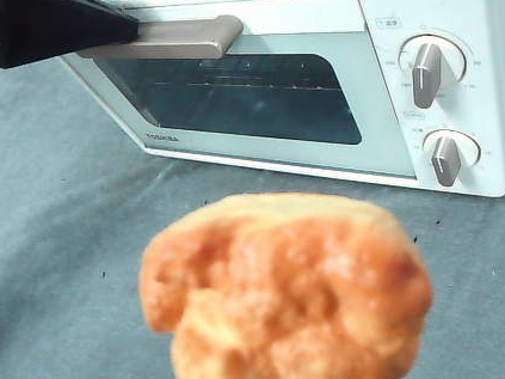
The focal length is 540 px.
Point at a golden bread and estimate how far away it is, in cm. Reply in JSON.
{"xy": [287, 328], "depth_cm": 7.9}
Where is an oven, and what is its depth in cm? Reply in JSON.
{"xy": [293, 75], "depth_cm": 36.0}
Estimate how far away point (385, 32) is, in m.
0.29
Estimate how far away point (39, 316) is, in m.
0.53
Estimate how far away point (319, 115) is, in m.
0.39
